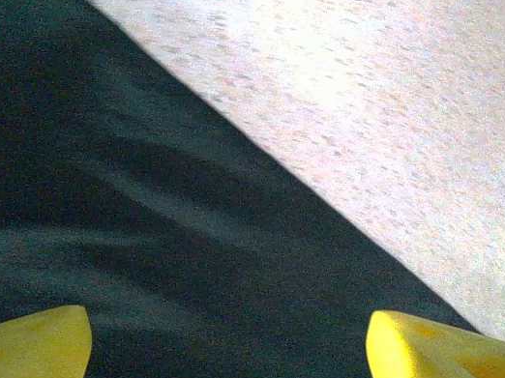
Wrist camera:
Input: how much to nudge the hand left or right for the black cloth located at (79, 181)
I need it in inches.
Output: 2.4 in to the left
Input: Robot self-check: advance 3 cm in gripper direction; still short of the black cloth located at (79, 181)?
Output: yep
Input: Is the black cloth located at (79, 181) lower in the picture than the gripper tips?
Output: nope
